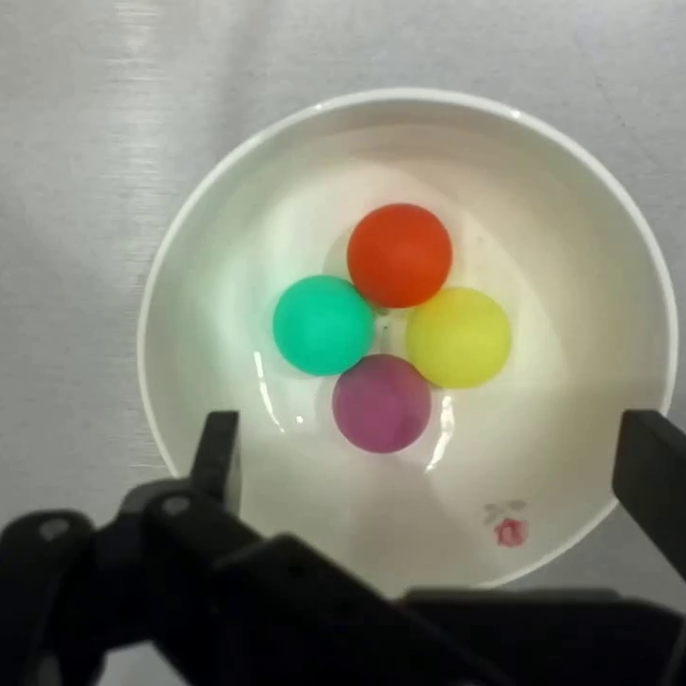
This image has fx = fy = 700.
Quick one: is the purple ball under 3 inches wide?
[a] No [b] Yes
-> b
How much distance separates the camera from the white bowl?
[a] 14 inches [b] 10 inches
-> b
